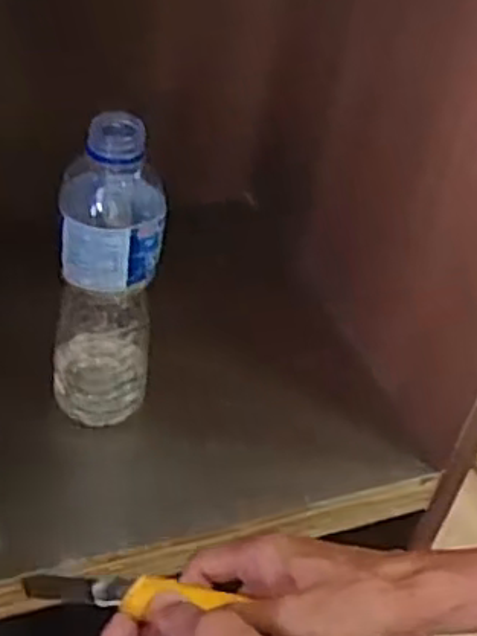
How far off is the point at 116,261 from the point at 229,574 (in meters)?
0.181

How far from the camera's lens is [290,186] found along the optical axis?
1.975 ft

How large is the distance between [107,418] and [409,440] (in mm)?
200

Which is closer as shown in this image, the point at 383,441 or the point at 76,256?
the point at 76,256

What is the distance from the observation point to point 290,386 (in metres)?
0.605

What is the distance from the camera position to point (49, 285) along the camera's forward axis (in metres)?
0.667

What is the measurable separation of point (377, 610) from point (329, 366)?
0.690 ft

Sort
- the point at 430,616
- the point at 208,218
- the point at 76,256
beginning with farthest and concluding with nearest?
the point at 208,218 → the point at 76,256 → the point at 430,616

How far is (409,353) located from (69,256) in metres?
0.236

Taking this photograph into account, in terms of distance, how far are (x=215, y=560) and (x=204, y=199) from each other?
0.857ft

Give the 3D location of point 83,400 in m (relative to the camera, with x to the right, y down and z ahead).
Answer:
(-0.099, 0.052, 0.534)

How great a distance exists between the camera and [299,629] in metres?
0.410

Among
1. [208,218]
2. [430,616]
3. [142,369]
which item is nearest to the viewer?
[430,616]

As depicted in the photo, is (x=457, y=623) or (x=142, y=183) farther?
(x=142, y=183)

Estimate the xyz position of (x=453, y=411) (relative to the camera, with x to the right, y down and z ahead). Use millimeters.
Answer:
(137, 60, 561)

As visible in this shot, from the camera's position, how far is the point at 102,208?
456 mm

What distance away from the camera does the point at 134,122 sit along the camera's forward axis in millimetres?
448

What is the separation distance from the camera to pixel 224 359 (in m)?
0.621

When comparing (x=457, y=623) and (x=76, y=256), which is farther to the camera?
(x=76, y=256)

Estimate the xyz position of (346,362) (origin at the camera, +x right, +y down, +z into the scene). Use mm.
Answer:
(73, 30, 588)

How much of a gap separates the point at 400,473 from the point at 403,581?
6.46 inches

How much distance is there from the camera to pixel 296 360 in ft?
1.986

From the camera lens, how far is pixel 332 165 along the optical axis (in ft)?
1.938
